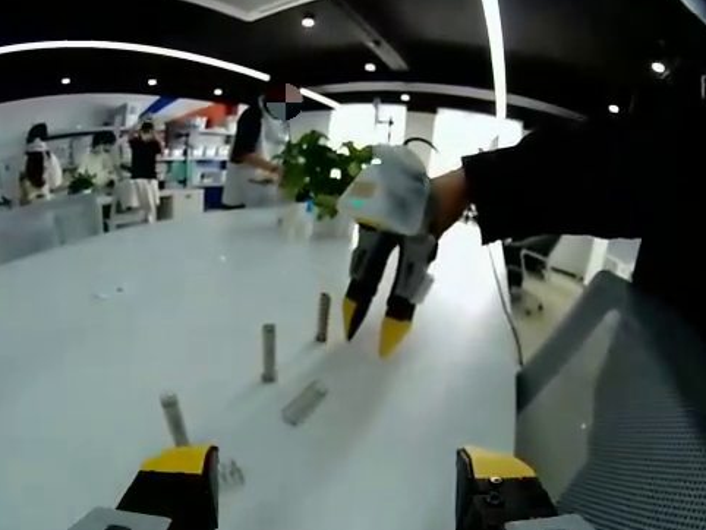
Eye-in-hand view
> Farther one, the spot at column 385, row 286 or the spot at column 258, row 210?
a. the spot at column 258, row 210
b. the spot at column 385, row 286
a
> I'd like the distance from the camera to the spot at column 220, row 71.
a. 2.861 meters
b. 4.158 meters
b
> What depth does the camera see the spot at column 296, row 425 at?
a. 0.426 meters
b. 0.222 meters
b
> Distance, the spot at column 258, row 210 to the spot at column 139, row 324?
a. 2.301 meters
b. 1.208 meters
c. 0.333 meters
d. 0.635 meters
b
